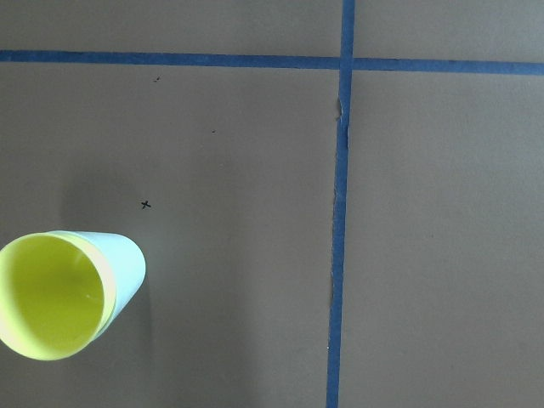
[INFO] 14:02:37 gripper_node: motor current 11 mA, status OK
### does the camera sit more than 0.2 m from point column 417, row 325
Yes

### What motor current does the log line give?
The log line gives a motor current of 11 mA.

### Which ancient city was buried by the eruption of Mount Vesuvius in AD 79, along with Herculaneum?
Pompeii

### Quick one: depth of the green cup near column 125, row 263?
From the lens, the green cup near column 125, row 263 is about 0.288 m away.

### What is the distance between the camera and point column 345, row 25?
From where the picture was taken, point column 345, row 25 is about 0.328 m away.

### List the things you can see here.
A cup, strips of blue tape and a few small dark marks on a plain surface.

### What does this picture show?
It shows a cup with a yellow-green inside and a pale blue outside on a grey-brown surface marked with crossing strips of blue tape.

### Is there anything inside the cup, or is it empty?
The cup looks empty.

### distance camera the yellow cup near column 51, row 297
By my estimate, the yellow cup near column 51, row 297 is 0.293 m from the camera.

